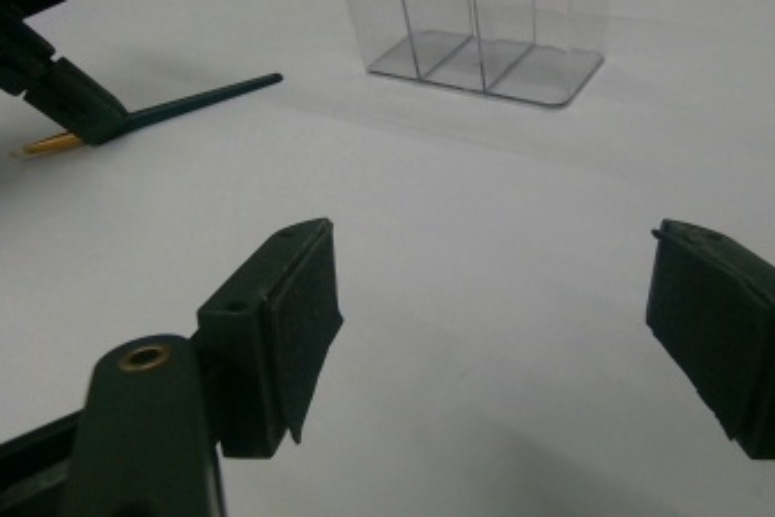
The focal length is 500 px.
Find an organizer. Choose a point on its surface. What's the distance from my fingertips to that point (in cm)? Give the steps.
Where the fingertips would meet: pixel (494, 270), depth ≈ 11.2 cm
Organizer: pixel (486, 28), depth ≈ 22.8 cm
Ahead = object depth - fingertip depth = 22.8 - 11.2 = 11.6 cm
Right of the fingertips ≈ 0.6 cm
Down from the fingertips ≈ -10.4 cm
Straight-line distance = sqrt(ahead^2 + right^2 + down^2) = sqrt(11.6^2 + 0.6^2 + (-10.4)^2) = 15.6 cm
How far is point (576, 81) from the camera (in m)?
0.237
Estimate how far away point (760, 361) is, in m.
0.072
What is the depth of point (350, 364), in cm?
16.0
